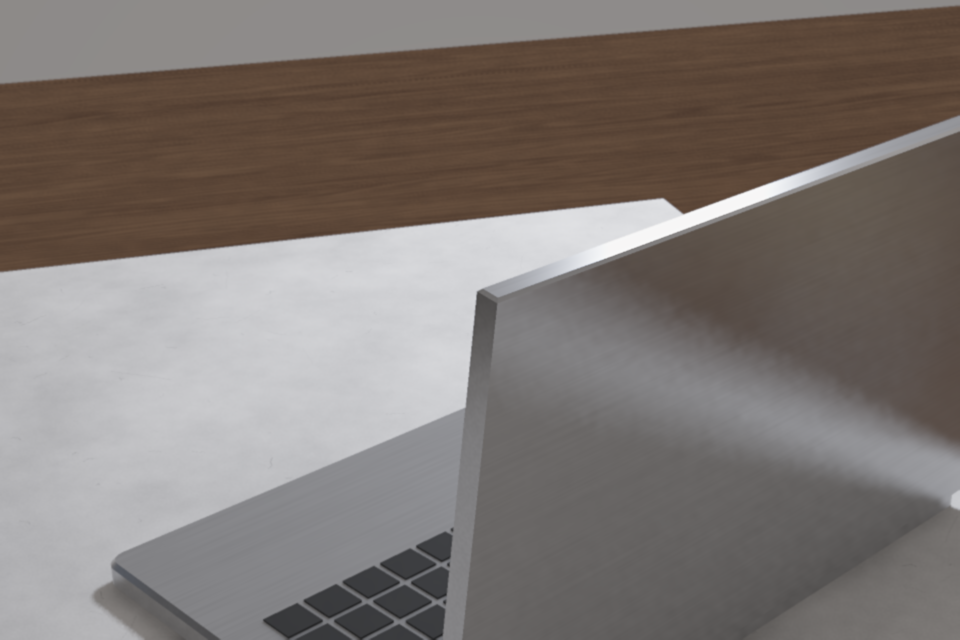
Query: Quick check: how far is the laptop at (634,437) from the spot at (615,631)?
Options: 131 mm | 81 mm | 49 mm
Result: 81 mm
Query: Could you estimate how far the spot at (703,459) is from the camera?
Options: 516 mm | 913 mm | 291 mm
Result: 516 mm
Query: Estimate the real-world distance between the spot at (932,407) and the spot at (236,359).
Options: 201 mm | 378 mm
Result: 378 mm
Query: Which is the closer of the two, the spot at (932,407) or the laptop at (634,437)?
Options: the laptop at (634,437) | the spot at (932,407)
Result: the laptop at (634,437)
Query: Estimate the true distance between the spot at (187,276) and the spot at (703,459).
Options: 1998 mm | 1010 mm | 510 mm
Result: 510 mm
Query: Range to the spot at (236,359)?
Options: 2757 mm | 841 mm | 1523 mm | 4993 mm
Result: 841 mm
Query: Distance from camera: which is greater, the spot at (187,276) or the spot at (478,604)?
Options: the spot at (478,604) | the spot at (187,276)
Result: the spot at (187,276)
Query: Would you say the spot at (615,631) is behind the spot at (205,535), depth-wise, from the camera's view?
Options: Yes | No
Result: No
